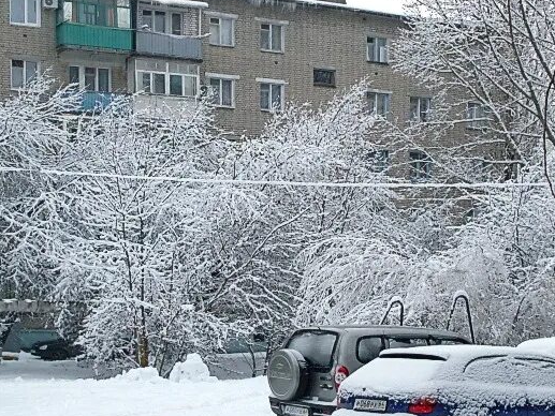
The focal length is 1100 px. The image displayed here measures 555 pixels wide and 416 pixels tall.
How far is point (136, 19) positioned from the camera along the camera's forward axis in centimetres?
4243

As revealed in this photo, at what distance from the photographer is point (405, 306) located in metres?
25.1

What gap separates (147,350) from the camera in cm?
2781

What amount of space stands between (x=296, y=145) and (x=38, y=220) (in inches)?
304

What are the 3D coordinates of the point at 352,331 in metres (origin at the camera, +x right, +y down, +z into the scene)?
(0.98, 1.62, 14.54)

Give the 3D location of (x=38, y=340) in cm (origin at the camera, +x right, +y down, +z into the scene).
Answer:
(-759, 418, 3537)

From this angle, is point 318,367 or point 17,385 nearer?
point 318,367

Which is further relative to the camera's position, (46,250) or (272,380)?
(46,250)

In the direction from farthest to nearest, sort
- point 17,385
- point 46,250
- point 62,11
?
point 62,11 → point 46,250 → point 17,385

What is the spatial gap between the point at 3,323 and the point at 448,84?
16.0 m

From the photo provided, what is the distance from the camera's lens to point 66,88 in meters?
35.4

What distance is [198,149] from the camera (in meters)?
33.8

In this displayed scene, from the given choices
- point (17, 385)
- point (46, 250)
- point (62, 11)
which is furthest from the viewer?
point (62, 11)

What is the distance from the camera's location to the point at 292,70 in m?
47.3

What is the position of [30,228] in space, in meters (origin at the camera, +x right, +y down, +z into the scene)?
(-6.79, 0.57, 30.49)

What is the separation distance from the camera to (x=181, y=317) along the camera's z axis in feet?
91.6

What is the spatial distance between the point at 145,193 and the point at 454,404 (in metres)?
18.4

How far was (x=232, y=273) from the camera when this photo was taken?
30.1 m

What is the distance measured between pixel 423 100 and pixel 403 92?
3.55ft

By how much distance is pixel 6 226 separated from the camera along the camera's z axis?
32.0 metres

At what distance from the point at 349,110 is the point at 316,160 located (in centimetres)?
317

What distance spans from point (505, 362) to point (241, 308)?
724 inches

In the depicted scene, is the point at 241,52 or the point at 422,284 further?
the point at 241,52
